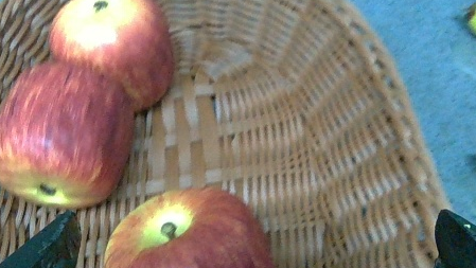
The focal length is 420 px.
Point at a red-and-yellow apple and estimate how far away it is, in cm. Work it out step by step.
Position in the image: (110, 28)
Endpoints: (66, 3), (173, 73)
Apparent size = √((173 − 66)² + (73 − 3)²) = 128 px
Physical size ≈ 7.0 cm
Depth = focal length × physical size ÷ apparent size = 420 × 7.0 ÷ 128 = 23.0 cm
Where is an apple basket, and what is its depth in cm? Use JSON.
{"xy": [284, 112], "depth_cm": 27.3}
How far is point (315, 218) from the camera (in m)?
0.24
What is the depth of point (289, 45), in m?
0.28
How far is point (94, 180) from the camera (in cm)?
19.5
